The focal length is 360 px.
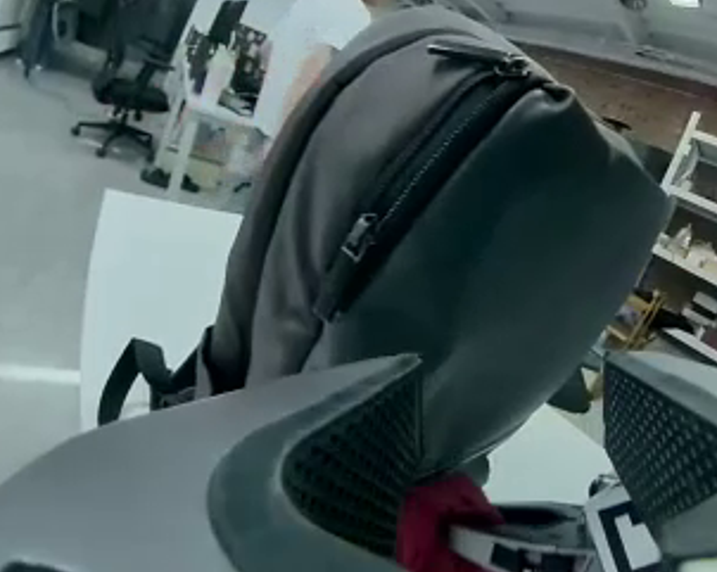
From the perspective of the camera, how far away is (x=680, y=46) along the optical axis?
183.4 cm

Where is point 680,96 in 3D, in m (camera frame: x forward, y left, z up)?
(1.951, -2.712, 1.581)

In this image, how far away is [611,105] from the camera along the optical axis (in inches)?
99.37

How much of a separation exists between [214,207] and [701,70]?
165.08 inches

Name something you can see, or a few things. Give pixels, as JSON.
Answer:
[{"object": "cloth", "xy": [447, 556]}, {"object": "backpack", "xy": [461, 217]}]

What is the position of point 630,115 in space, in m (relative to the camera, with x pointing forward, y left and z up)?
(2.378, -2.422, 1.520)

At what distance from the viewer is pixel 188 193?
269.2 centimetres

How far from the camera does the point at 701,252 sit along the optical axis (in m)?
1.674

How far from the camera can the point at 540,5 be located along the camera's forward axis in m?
2.822

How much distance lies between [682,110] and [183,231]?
11.644 feet

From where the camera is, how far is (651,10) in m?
1.718

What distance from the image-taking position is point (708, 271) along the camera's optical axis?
1.619 metres

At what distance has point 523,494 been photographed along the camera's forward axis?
0.413 metres
